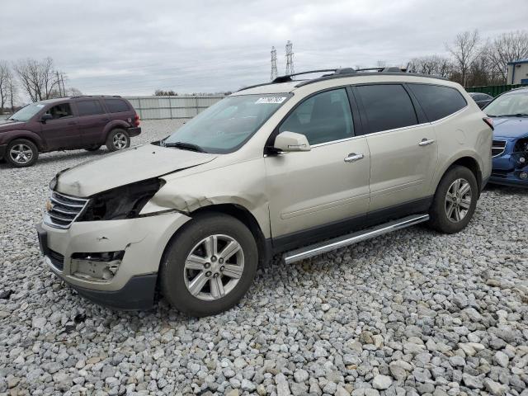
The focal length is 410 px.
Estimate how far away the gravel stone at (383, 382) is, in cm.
243.8
